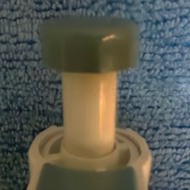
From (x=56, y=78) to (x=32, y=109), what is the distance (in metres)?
0.012

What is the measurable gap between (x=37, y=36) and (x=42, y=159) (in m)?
0.034

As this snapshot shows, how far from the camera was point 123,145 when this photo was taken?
0.081m

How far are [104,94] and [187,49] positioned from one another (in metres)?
0.029

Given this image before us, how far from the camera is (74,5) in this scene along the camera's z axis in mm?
77

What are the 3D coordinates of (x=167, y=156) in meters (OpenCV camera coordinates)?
(0.023, 0.020, 0.092)

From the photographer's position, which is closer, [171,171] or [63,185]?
[63,185]

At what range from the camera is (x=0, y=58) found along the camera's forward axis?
8.1 cm

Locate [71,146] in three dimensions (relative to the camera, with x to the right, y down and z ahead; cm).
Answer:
(-0.6, 1.4, 7.5)

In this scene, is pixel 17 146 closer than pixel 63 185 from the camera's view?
No

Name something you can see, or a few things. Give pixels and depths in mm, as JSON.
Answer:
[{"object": "pipette", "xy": [89, 43], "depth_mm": 67}]

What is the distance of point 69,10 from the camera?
77 mm

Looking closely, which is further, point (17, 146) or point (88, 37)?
point (17, 146)

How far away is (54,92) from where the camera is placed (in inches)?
3.32

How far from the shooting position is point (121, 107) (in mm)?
86

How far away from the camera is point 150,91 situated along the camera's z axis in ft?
0.279

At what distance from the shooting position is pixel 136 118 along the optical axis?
0.088 m

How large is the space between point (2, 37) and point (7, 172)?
44mm
